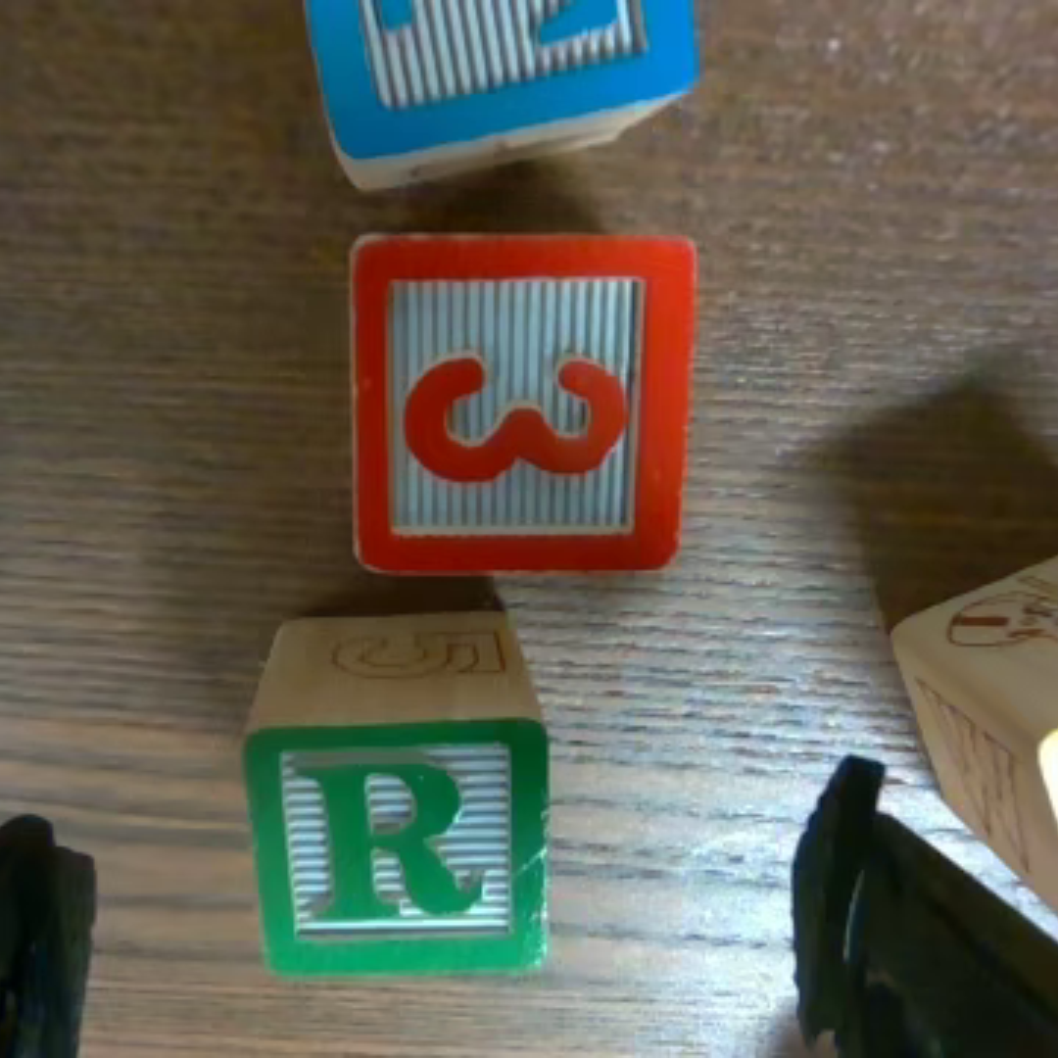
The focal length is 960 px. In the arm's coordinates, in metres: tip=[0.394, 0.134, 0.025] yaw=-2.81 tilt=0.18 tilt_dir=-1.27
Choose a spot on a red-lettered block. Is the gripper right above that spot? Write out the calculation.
Red-lettered block: at (521, 327)
Spot straight below the gripper: (389, 859)
Gap right in the image: about 0.012 m
Gap up in the image: about 0.053 m
Image right, in the arm's axes = (cos(yaw), sin(yaw)) = (cos(-2.81), sin(-2.81)) = (-0.946, -0.326)
Image up, in the arm's axes = (-sin(yaw), cos(yaw)) = (0.326, -0.946)
Move = gap right * image right + gap up * image up = 0.012 * (-0.946, -0.326) + 0.053 * (0.326, -0.946) = (0.006, -0.054) m
New position = tip + move = (0.394, 0.134) + (0.006, -0.054) = (0.400, 0.080) m
Length of the move = sqrt(0.006^2 + (-0.054)^2) = 0.054 m
Lined up (within 0.02 m)? 0.054 >= 0.02, so no
